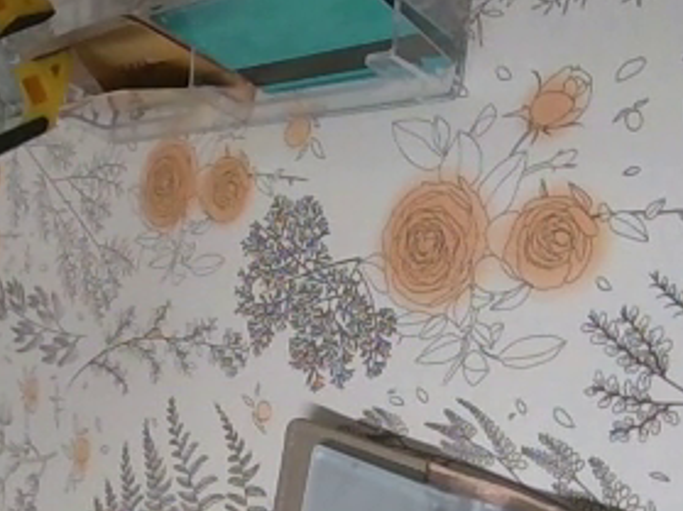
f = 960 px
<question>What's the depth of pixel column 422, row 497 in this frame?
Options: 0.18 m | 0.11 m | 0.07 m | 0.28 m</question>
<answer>0.28 m</answer>
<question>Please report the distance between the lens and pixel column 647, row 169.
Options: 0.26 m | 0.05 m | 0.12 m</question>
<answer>0.26 m</answer>
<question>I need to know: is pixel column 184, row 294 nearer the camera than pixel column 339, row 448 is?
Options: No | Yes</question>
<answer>No</answer>
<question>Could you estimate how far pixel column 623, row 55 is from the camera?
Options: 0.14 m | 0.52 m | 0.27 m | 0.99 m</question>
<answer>0.27 m</answer>
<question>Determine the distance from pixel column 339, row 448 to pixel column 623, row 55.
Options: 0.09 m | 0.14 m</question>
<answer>0.14 m</answer>
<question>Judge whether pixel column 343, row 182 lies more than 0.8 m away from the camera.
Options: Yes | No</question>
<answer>No</answer>
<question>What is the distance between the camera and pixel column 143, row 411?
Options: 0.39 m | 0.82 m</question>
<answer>0.39 m</answer>
